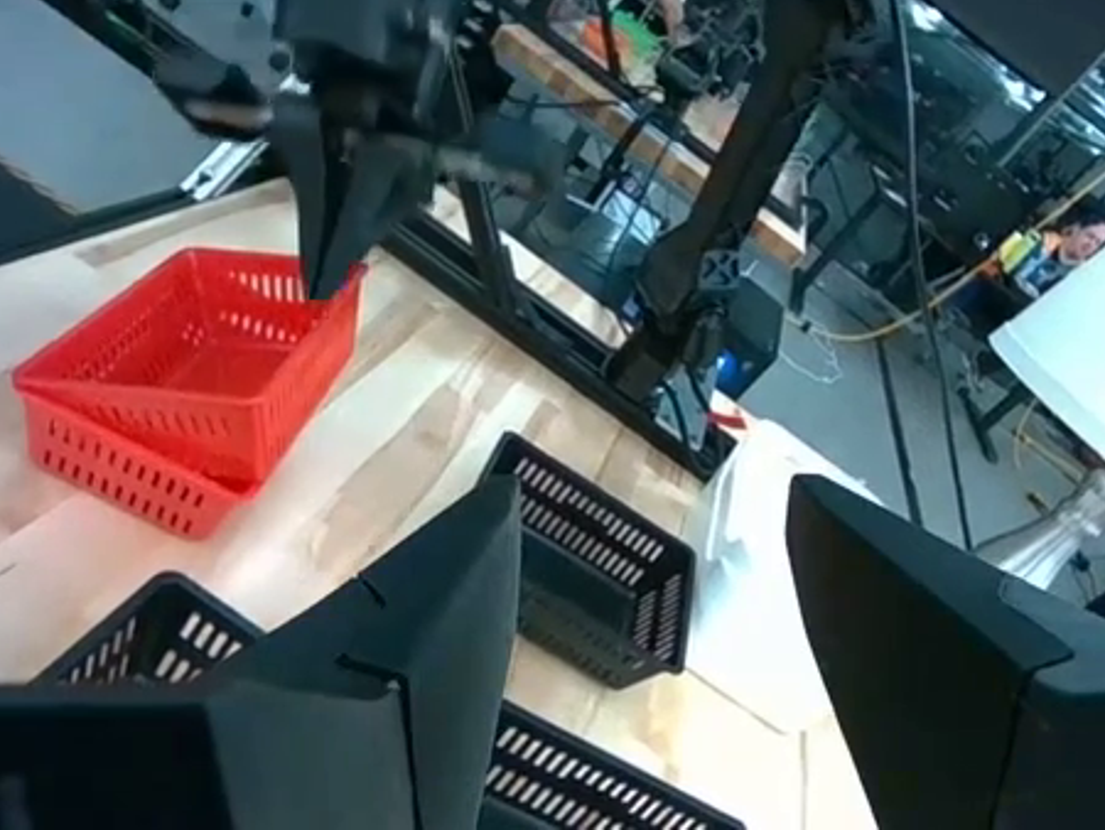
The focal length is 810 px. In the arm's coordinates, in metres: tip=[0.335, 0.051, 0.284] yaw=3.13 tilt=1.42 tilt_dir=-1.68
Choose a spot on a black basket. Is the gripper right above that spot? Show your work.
Black basket: at (607, 568)
Where the gripper would land: below the image
Error right in the image ≈ 0.165 m
Error up in the image ≈ 0.318 m
Image right, in the arm's axes = (cos(yaw), sin(yaw)) = (cos(3.13), sin(3.13)) = (-1.000, 0.012)
Image up, in the arm's axes = (-sin(yaw), cos(yaw)) = (-0.012, -1.000)
Move = error right × image right + error up × image up = 0.165 × (-1.000, 0.012) + 0.318 × (-0.012, -1.000) = (-0.169, -0.316) m
Goal = tip + move = (0.335, 0.051) + (-0.169, -0.316) = (0.166, -0.265) m
Distance to move = √((-0.169)² + (-0.316)²) = 0.358 m
Lined up (within 0.02 m)? 0.358 ≥ 0.02, so no
